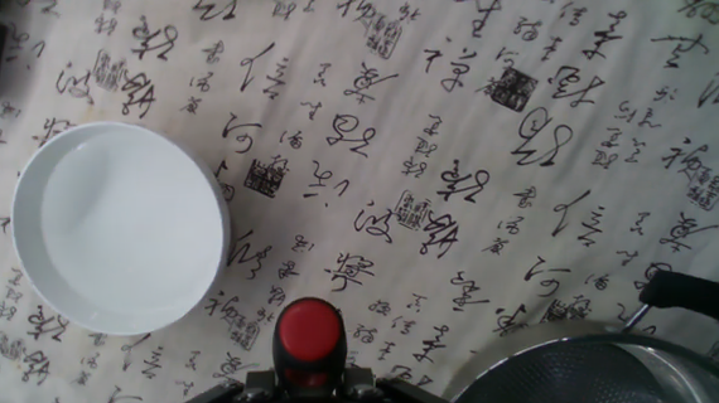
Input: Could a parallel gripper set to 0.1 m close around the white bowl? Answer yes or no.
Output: no
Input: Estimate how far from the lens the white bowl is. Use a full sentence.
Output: The white bowl sits 0.531 m from the camera.
